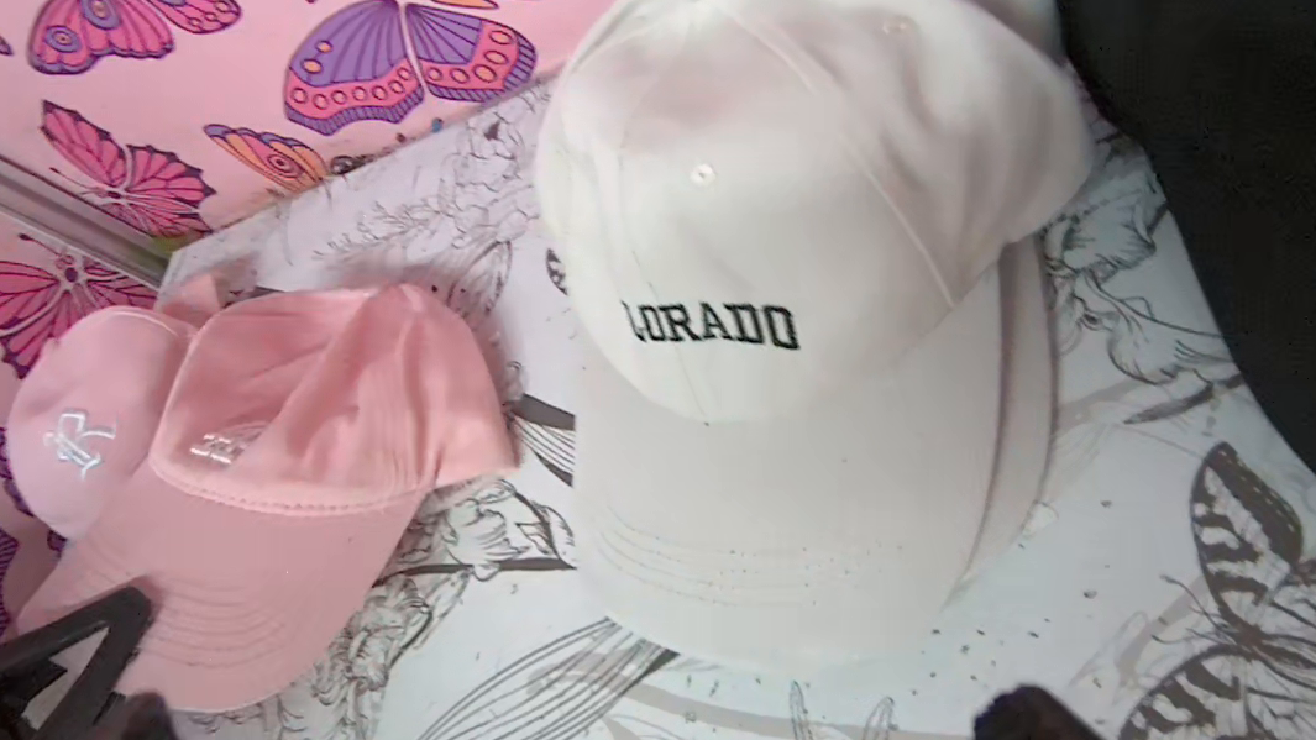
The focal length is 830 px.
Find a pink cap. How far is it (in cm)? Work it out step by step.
Location: (333, 408)
Endpoints: (168, 399), (366, 594)
Apparent size = sqrt((366 - 168)^2 + (594 - 399)^2) = 278 px
Physical size: about 12.8 cm
Distance from the camera = focal length * physical size / apparent size = 830 * 12.8 / 278 = 38.2 cm
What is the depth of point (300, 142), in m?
0.656
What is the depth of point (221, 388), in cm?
40.1
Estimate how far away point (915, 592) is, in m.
0.252
